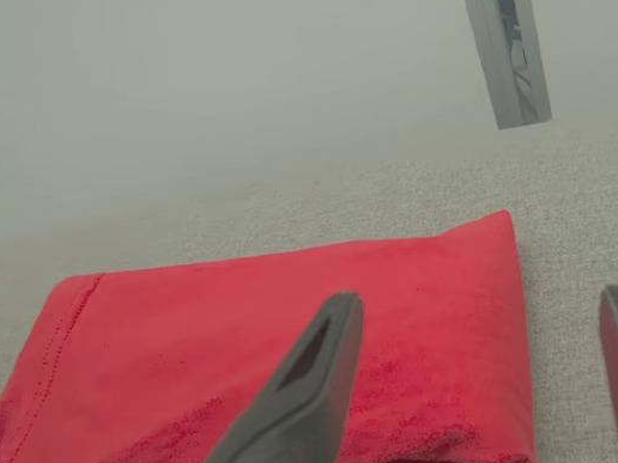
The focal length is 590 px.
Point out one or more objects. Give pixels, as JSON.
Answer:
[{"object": "garment", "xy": [246, 377]}]

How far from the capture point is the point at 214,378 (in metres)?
0.203

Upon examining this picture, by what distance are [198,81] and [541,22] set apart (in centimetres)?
43.2

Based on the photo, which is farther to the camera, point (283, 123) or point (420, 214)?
point (283, 123)

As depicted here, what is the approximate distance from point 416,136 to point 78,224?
1.273 ft

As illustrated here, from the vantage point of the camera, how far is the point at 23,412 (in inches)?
9.75

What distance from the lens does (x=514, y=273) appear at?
220 millimetres

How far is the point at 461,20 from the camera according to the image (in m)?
0.655

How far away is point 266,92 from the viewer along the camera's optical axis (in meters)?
0.788

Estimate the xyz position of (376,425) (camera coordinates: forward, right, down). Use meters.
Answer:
(0.159, 0.018, 0.052)

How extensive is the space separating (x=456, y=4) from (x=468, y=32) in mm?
33

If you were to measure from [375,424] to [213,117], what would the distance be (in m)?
0.717

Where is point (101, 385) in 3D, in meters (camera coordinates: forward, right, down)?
(0.232, -0.071, 0.055)

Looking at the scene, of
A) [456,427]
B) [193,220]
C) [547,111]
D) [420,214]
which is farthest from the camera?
[547,111]

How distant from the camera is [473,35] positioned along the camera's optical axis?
2.159 feet

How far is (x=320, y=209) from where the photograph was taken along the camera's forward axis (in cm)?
39.2

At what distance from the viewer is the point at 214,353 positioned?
21.6 centimetres

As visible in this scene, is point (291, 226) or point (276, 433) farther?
point (291, 226)
